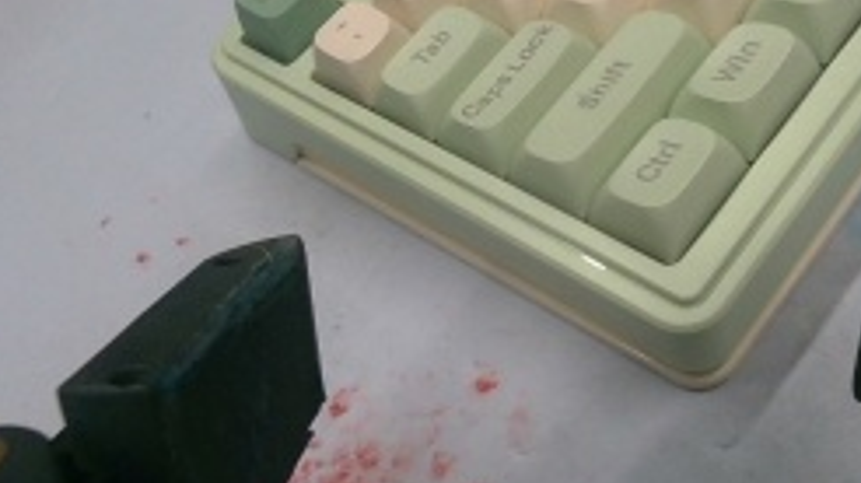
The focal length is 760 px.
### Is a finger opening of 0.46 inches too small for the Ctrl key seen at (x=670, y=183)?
Yes

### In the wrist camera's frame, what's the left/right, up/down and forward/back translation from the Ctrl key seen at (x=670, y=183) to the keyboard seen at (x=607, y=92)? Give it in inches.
left 0.4, up 0.7, forward 0.5

